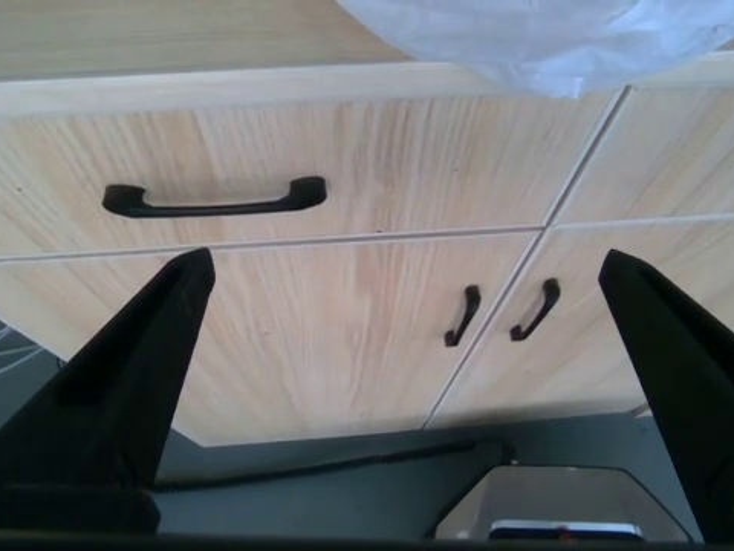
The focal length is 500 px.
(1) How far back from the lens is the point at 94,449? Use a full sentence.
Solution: The z-distance from the camera to the point at 94,449 is 7.5 centimetres.
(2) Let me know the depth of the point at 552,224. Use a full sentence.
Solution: From the viewpoint of this photo, the point at 552,224 is 36.6 centimetres away.
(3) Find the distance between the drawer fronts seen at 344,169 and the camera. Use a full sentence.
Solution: From the lens, the drawer fronts seen at 344,169 are about 29.5 centimetres away.
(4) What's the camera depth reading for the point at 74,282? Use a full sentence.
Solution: From the viewpoint of this photo, the point at 74,282 is 38.1 centimetres away.
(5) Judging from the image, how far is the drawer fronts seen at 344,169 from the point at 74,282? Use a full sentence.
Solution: The actual distance between the drawer fronts seen at 344,169 and the point at 74,282 is close to 23.1 centimetres.
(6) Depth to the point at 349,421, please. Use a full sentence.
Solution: The point at 349,421 sits 86.9 centimetres from the camera.
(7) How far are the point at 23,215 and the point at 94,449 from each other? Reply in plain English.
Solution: Straight-line distance, the point at 23,215 to the point at 94,449: 29.0 centimetres.
